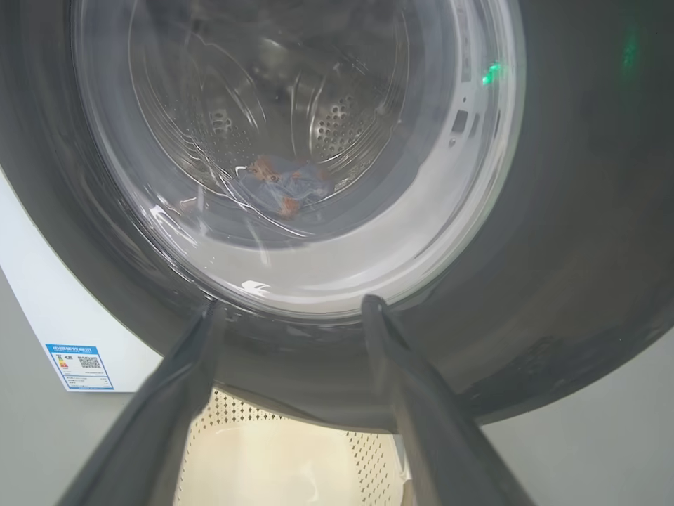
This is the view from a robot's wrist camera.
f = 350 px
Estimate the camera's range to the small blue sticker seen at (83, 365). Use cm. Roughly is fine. 44 cm
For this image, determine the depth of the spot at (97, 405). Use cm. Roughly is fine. 49 cm
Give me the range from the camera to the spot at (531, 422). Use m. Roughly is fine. 0.61 m
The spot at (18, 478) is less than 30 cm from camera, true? No
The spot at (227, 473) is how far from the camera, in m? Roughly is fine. 0.46 m
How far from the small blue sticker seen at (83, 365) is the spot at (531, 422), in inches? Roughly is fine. 28 in
